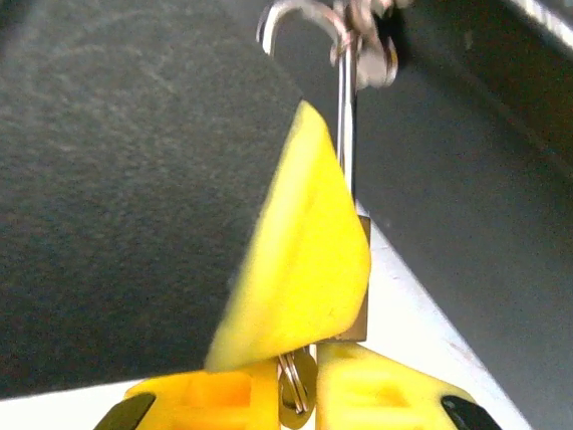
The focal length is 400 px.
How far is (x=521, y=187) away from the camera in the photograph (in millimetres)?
84

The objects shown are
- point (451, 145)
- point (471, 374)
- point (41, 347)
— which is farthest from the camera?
point (471, 374)

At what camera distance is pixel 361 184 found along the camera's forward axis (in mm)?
150

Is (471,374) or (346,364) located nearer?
(346,364)

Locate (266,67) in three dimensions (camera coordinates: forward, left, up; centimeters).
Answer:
(4.7, 0.2, 1.8)

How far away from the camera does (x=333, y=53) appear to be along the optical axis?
0.096 metres

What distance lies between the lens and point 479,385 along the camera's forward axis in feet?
0.447

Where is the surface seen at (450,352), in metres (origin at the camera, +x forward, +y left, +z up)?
(0.141, -0.059, -0.049)

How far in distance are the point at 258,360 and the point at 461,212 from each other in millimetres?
77

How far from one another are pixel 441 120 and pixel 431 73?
0.011 meters

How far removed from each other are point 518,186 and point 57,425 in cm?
16.2

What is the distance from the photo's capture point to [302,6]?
0.289 ft

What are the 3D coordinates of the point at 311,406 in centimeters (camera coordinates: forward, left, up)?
(7.8, -0.5, -3.8)

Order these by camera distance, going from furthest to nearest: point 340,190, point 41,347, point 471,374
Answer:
1. point 471,374
2. point 340,190
3. point 41,347

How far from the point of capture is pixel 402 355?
0.141 meters

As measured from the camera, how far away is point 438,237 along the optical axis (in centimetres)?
12.3

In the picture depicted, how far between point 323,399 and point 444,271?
0.268ft

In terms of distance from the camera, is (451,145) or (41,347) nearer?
(41,347)

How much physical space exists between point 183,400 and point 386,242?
111mm

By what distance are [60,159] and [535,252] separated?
3.73 inches

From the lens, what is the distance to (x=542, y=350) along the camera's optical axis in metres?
0.106

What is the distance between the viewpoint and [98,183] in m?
0.036
